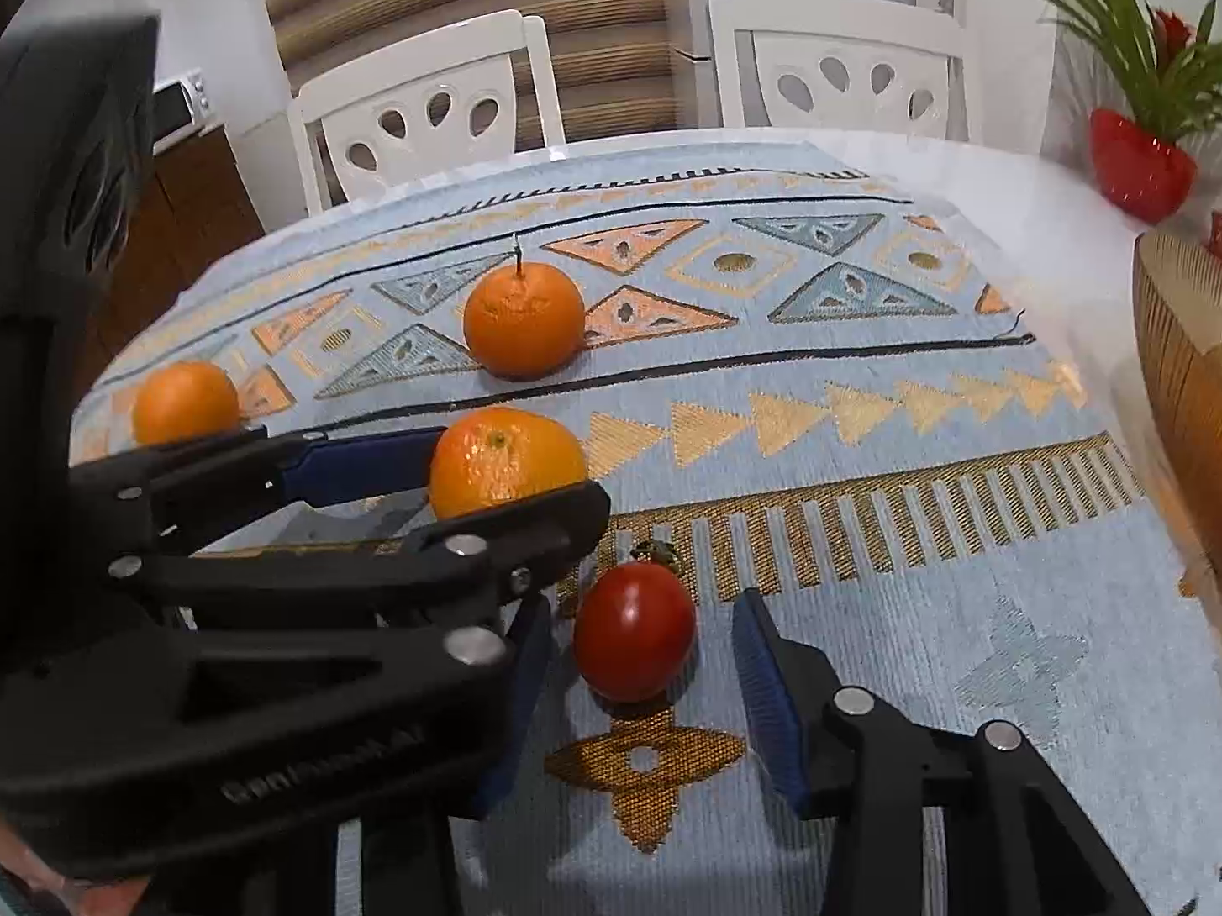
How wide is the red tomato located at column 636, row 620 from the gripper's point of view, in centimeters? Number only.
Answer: 2.6
